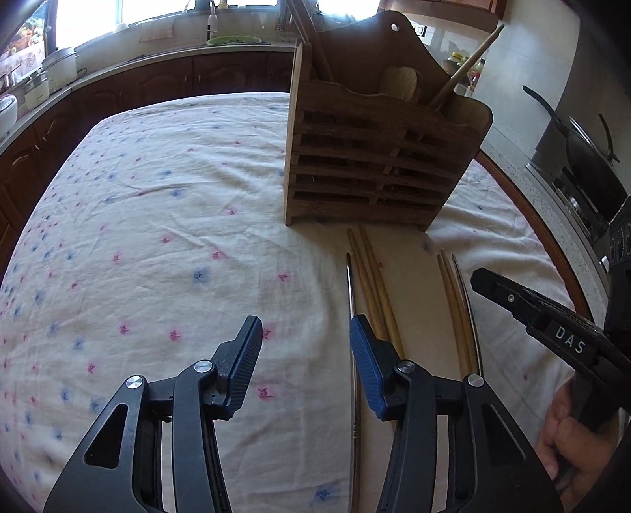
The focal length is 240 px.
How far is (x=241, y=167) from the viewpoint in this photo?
0.238m

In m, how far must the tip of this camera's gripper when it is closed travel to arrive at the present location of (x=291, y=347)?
0.022

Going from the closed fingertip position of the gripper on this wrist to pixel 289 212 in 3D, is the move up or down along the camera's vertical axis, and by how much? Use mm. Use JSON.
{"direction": "up", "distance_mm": 72}

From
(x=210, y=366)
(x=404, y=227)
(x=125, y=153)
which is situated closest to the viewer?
(x=210, y=366)

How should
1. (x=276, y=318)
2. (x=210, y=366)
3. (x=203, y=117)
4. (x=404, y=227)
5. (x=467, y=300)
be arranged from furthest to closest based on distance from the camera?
1. (x=203, y=117)
2. (x=404, y=227)
3. (x=467, y=300)
4. (x=276, y=318)
5. (x=210, y=366)

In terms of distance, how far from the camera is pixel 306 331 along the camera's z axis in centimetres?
14.8

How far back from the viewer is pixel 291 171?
6.26 inches

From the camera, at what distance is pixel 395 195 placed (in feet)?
0.597

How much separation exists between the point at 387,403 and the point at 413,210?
0.575 feet

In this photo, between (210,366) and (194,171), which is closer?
(210,366)

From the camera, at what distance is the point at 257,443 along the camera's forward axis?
103mm

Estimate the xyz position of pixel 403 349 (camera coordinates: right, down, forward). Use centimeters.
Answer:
(6.8, 6.1, 14.8)

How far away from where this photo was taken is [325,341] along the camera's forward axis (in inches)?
5.74

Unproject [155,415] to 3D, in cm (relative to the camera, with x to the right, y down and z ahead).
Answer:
(-5.2, 5.5, 6.1)

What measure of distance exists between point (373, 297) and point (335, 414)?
0.085 metres

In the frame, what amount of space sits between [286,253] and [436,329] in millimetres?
129

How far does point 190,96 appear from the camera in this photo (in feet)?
2.969

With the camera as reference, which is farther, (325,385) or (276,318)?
(276,318)

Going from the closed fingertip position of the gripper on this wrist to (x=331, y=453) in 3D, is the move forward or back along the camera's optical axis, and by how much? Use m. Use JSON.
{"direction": "back", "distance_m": 0.027}

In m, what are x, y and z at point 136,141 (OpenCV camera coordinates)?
(-0.241, -0.168, 0.259)

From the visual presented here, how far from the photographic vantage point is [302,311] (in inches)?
6.14

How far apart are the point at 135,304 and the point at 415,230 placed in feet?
0.811

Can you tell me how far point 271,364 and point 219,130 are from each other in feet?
0.972

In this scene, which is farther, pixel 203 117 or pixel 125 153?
pixel 203 117

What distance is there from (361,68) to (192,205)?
0.603 feet

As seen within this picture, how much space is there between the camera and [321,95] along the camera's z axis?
115 mm

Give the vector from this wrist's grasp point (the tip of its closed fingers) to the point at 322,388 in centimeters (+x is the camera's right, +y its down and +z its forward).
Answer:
(1.1, 4.1, -0.3)
